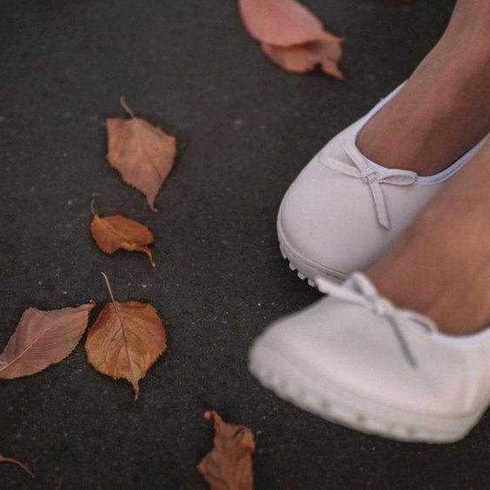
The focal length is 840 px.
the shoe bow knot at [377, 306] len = 7.9 centimeters.
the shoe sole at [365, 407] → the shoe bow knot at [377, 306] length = 6.1 centimeters.
